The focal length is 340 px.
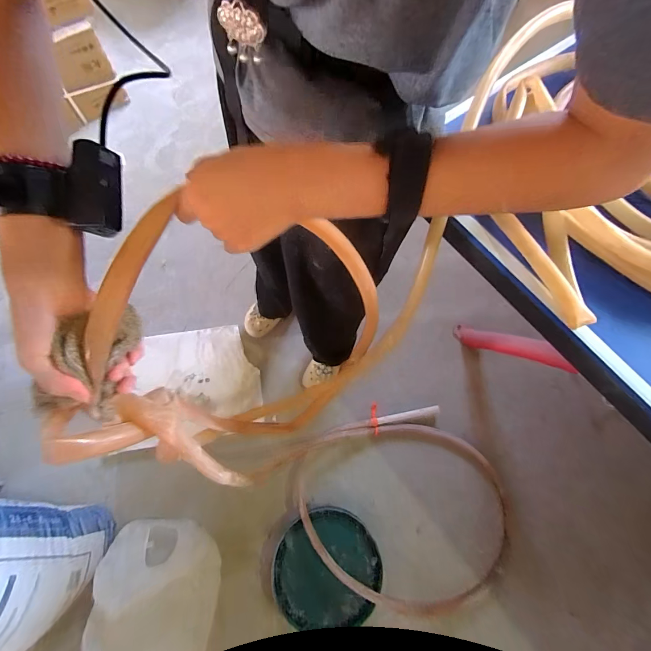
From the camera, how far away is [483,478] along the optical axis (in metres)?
1.043

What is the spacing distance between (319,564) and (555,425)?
35.01 inches

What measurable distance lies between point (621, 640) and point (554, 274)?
0.989m

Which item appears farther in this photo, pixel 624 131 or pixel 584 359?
pixel 584 359

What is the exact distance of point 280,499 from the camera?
1.039 meters

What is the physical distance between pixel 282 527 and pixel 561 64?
4.125 feet

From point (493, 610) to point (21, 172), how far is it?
1.290m

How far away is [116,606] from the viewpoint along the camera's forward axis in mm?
824

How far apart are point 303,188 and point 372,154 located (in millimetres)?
49

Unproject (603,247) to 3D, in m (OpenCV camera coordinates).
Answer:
(0.386, -0.108, 0.466)

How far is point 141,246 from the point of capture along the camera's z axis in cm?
26.2

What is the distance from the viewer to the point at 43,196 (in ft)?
0.849

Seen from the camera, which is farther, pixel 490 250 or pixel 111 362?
pixel 490 250

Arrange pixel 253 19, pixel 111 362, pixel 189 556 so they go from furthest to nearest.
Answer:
pixel 189 556, pixel 111 362, pixel 253 19

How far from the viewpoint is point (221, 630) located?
854mm

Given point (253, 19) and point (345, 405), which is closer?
point (253, 19)

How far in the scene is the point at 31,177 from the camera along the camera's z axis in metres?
0.254

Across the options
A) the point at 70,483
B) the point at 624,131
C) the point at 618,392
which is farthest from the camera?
the point at 70,483

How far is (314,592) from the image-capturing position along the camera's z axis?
2.925 feet

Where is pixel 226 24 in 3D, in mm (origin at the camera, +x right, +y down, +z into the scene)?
(-46, -139, 155)

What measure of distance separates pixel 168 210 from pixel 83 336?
0.411 feet

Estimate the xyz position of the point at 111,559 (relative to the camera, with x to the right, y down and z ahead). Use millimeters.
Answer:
(-578, 633, 906)

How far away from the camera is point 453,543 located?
0.978 m
